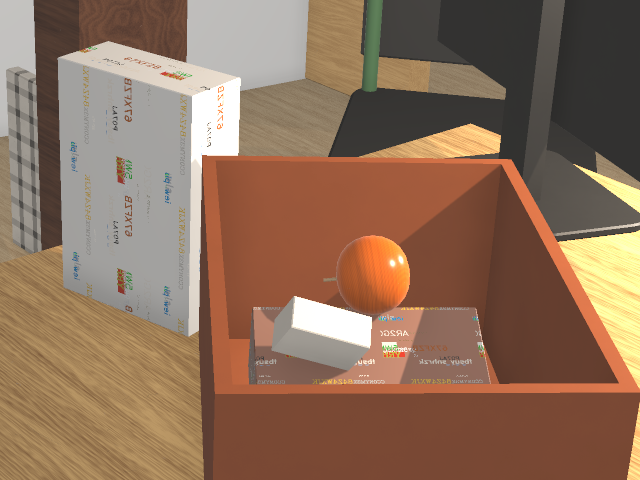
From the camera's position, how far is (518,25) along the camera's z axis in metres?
1.528

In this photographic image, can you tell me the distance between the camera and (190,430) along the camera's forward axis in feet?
3.767

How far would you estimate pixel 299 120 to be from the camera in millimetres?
3872

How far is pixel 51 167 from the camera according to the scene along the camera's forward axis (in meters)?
2.881

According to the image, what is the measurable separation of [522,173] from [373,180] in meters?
0.369

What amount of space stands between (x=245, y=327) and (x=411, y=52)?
148.3 cm

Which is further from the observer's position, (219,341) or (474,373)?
(474,373)

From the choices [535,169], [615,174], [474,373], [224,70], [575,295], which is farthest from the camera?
[224,70]

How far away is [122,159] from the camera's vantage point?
4.128 feet

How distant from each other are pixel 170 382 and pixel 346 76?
290.0 cm

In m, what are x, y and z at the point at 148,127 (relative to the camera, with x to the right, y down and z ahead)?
(-0.143, -0.094, 1.229)

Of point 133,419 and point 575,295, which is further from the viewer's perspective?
point 133,419

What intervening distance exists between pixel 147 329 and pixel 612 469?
1.651 feet

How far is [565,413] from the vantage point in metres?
0.901

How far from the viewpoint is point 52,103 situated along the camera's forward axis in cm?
281.7

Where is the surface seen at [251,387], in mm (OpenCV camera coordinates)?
(-41, 88, 881)

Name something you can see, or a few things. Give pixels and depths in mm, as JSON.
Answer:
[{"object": "monitor", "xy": [565, 86], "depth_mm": 1504}]

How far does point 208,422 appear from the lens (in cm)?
99.1
